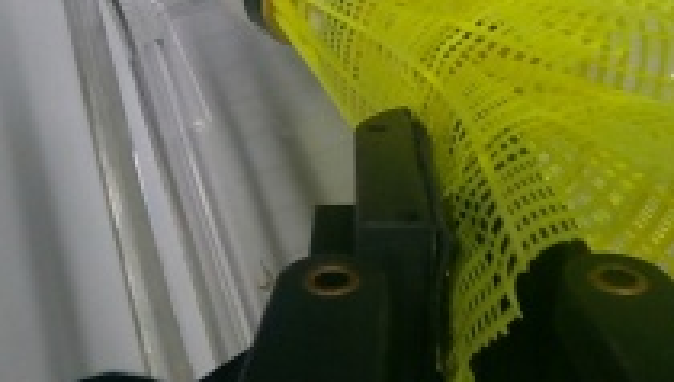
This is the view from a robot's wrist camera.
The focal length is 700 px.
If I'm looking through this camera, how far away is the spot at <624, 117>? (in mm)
117 mm.
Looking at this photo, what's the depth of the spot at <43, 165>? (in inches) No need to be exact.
Estimated at 7 in.
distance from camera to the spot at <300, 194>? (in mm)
166 mm or so.
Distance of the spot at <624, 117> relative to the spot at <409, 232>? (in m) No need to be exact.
Just about 0.06 m.
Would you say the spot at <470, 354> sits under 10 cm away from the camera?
Yes.
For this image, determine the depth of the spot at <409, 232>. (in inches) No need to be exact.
It's about 3 in away.
